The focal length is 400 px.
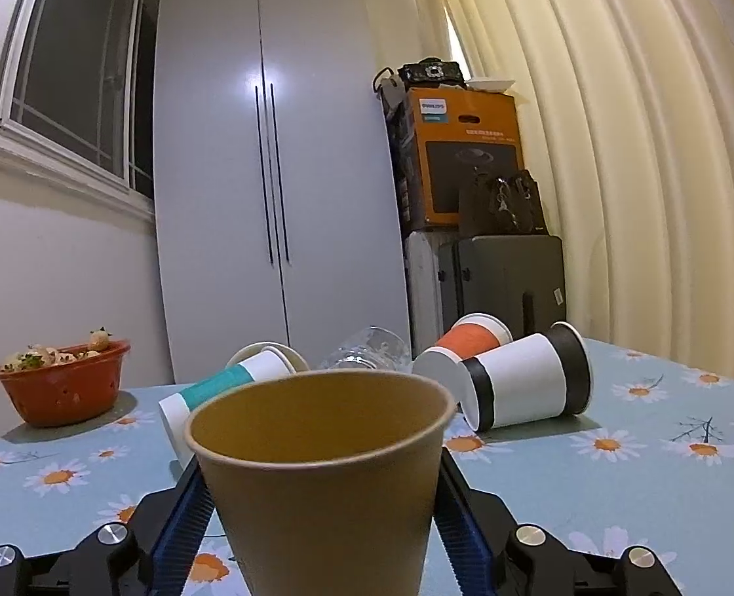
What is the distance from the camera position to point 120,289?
1189 mm

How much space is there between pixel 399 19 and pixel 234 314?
1.633m

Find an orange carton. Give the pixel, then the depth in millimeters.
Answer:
(461,158), 1391 millimeters

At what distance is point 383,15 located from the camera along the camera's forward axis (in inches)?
65.38

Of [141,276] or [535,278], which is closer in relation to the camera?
[535,278]

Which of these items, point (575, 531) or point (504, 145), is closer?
point (575, 531)

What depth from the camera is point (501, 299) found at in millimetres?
1191

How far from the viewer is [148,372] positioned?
1.340m

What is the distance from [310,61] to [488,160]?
2.888 ft

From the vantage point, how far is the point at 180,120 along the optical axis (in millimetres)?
1496

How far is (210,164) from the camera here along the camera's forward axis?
1.526 metres

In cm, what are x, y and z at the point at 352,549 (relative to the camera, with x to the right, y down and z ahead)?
(-0.2, 5.4, 7.5)

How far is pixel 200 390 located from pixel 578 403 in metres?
0.266

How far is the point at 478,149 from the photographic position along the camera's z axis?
4.575 ft

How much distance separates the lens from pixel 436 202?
1400 mm

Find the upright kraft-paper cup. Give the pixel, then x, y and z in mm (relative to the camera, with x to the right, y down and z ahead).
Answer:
[322,518], at (-8, 44, 72)

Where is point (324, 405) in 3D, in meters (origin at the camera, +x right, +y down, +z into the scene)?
(-0.014, 0.035, 0.130)

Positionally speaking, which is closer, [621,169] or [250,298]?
[621,169]

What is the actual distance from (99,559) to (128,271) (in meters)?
1.454

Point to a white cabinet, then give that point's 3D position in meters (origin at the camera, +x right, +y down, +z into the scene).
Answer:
(276, 177), at (-0.355, -0.495, 1.570)
